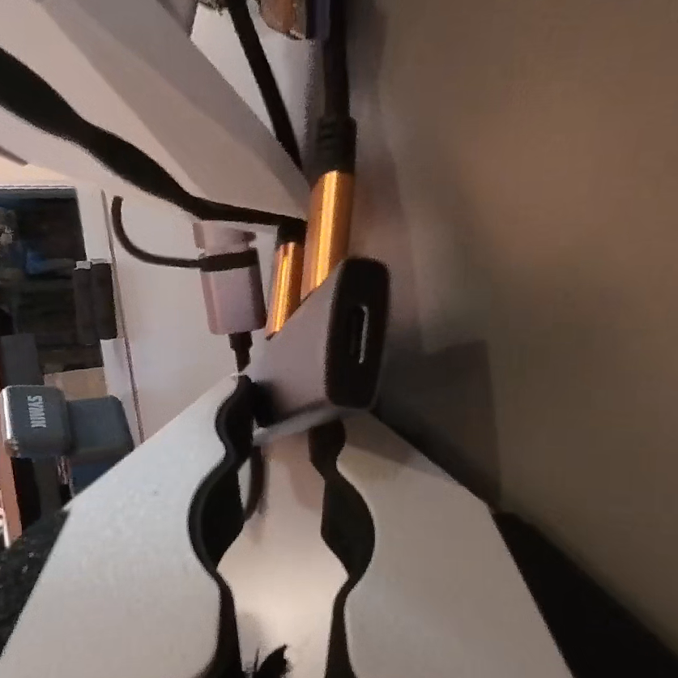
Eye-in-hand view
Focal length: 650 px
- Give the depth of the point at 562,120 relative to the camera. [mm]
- around 91 mm
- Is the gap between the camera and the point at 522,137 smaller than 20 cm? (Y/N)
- Y
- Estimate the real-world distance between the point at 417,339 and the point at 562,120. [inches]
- around 1.7 in
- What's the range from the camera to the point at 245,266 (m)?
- around 0.168 m
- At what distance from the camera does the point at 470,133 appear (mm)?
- around 107 mm
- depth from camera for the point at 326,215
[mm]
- around 121 mm
